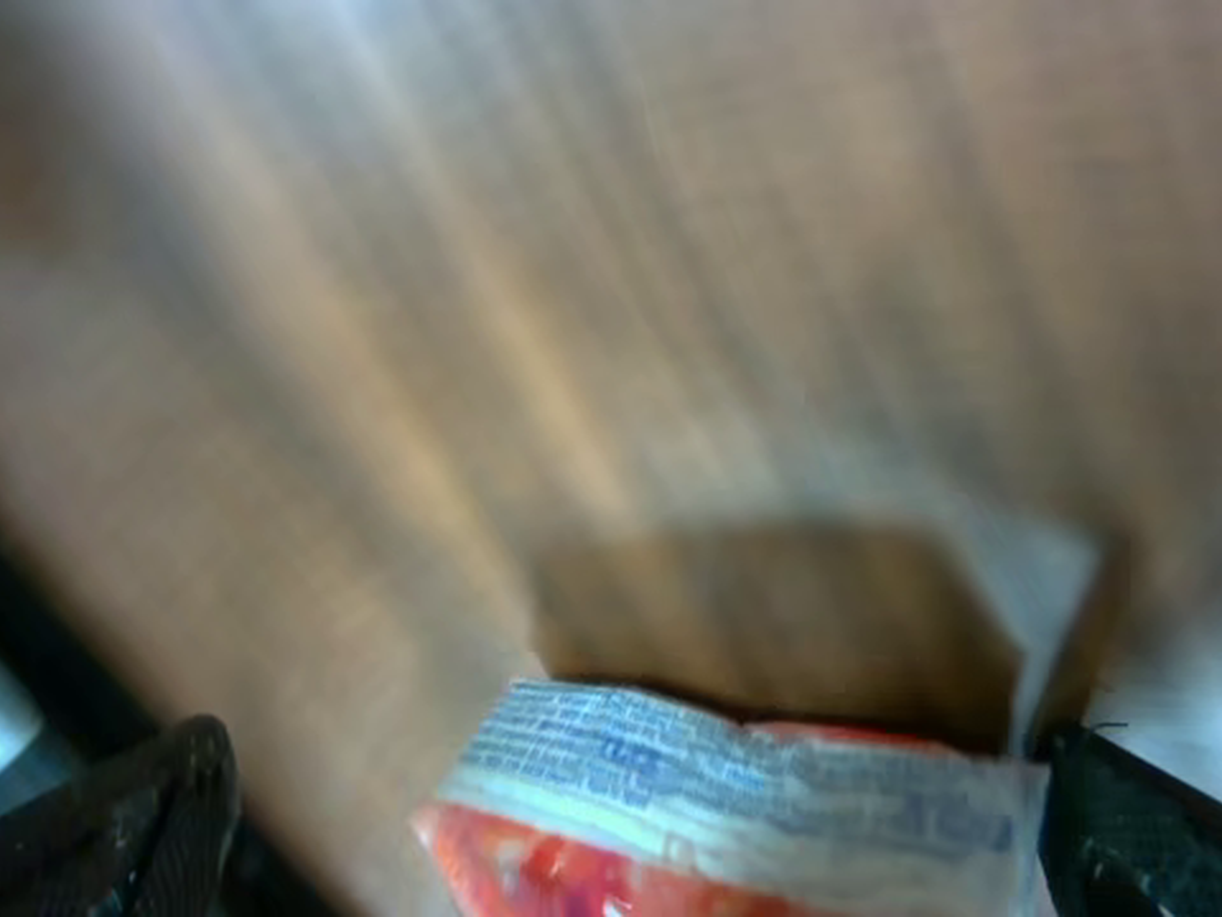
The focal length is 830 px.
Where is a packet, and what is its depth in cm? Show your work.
Position in the image: (627, 806)
Opposite edges: (436, 798), (1042, 798)
Apparent span = 1042 − 436 = 606 px
Real span ≈ 7.4 cm
Distance = focal length × real span / apparent span = 830 × 7.4 / 606 = 10.1 cm
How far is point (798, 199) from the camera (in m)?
0.076
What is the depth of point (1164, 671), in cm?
8.6
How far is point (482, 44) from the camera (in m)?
0.080
